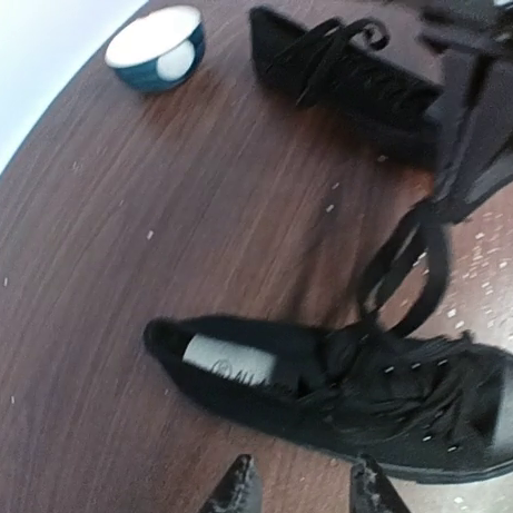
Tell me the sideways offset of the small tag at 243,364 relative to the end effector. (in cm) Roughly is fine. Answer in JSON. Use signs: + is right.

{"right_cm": -3}

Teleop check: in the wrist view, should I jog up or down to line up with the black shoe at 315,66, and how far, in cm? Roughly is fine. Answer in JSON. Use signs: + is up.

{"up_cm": 13}

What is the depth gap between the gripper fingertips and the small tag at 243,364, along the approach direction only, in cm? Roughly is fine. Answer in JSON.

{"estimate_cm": 9}

